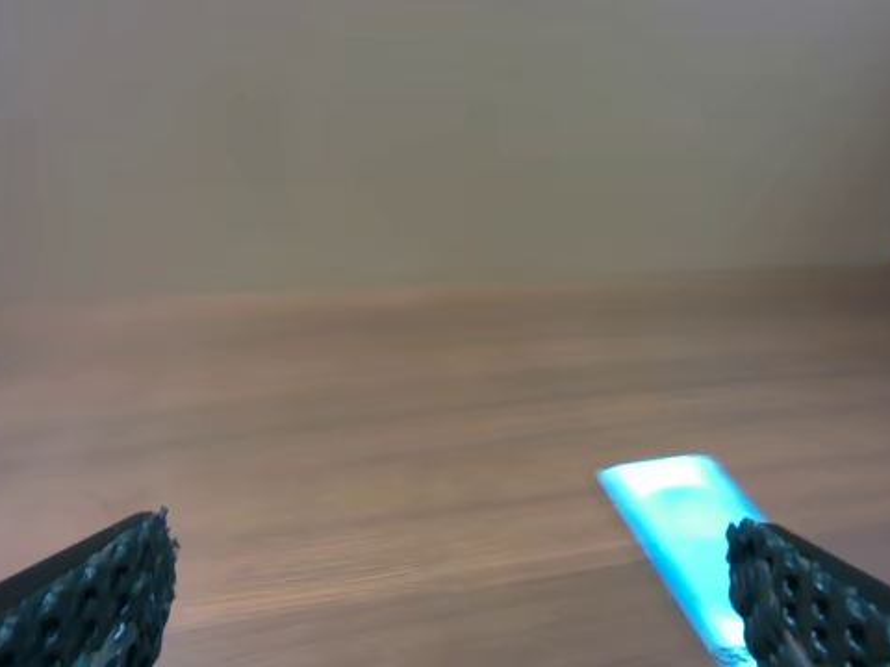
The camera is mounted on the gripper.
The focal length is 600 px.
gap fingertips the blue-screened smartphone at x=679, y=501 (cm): 30.2
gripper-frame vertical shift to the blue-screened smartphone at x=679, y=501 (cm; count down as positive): 17.6
